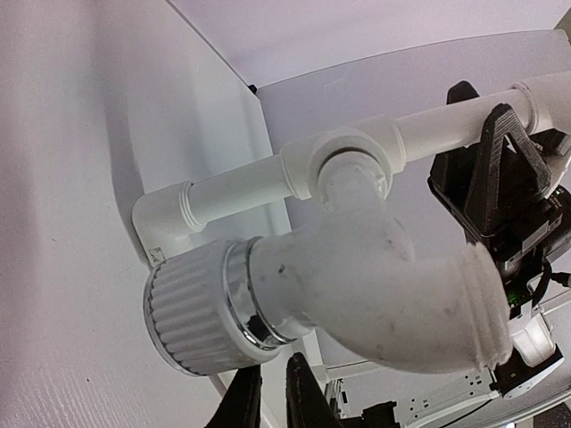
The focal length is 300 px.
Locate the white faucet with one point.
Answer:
[375, 295]

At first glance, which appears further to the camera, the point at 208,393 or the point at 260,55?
the point at 260,55

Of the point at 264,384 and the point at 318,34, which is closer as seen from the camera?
the point at 264,384

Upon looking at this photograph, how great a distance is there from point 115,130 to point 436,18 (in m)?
0.687

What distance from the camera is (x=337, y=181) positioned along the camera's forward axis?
115mm

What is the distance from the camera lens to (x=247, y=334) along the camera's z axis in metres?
0.082

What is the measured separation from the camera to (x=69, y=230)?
138 millimetres

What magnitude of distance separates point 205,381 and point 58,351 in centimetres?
14.0

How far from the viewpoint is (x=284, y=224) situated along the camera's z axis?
2.041 ft

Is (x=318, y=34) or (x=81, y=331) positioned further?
(x=318, y=34)

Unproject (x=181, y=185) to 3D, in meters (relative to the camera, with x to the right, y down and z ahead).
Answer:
(-0.059, -0.014, 0.180)

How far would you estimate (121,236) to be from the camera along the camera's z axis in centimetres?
18.0

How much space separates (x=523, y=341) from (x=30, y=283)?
495 mm

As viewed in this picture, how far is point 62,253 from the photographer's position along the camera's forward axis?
0.130 metres

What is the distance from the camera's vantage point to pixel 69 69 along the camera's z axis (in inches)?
6.03

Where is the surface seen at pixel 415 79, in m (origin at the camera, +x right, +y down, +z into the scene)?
(0.338, -0.315, 0.650)

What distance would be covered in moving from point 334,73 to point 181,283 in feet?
2.377

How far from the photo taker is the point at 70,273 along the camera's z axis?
0.132m
